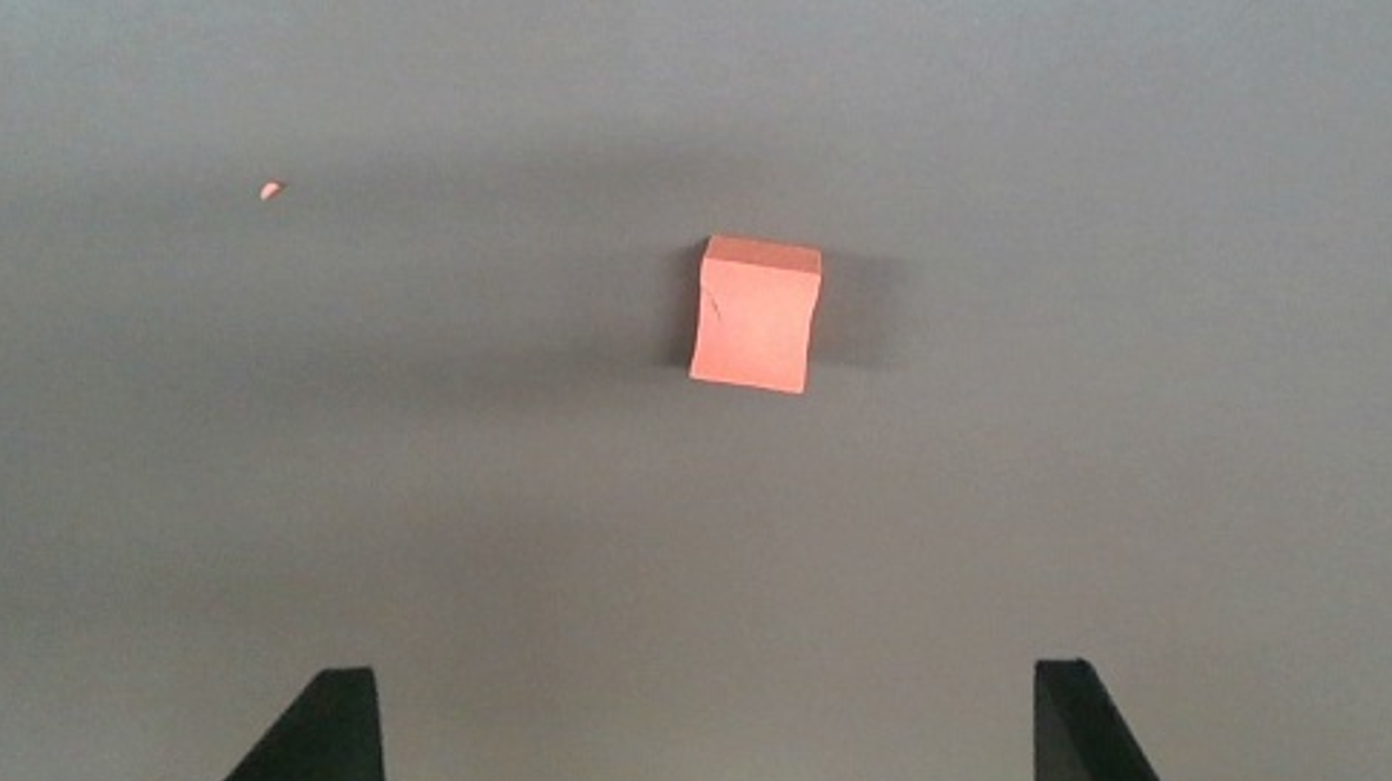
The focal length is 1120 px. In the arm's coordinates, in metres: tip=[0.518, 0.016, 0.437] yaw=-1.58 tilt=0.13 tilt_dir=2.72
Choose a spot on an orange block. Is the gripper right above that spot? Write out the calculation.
Orange block: pixel (759, 285)
Going straight down, the gripper lands at: (795, 194)
Error right in the image ≈ -0.017 m
Error up in the image ≈ -0.035 m
Image right, in the arm's axes = (cos(yaw), sin(yaw)) = (cos(-1.58), sin(-1.58)) = (-0.009, -1.000)
Image up, in the arm's axes = (-sin(yaw), cos(yaw)) = (1.000, -0.009)
Move = error right × image right + error up × image up = -0.017 × (-0.009, -1.000) + (-0.035) × (1.000, -0.009) = (-0.035, 0.017) m
Goal = tip + move = (0.518, 0.016) + (-0.035, 0.017) = (0.483, 0.033) m
Distance to move = √((-0.035)² + 0.017²) = 0.039 m
Lined up (within 0.02 m)? 0.039 ≥ 0.02, so no
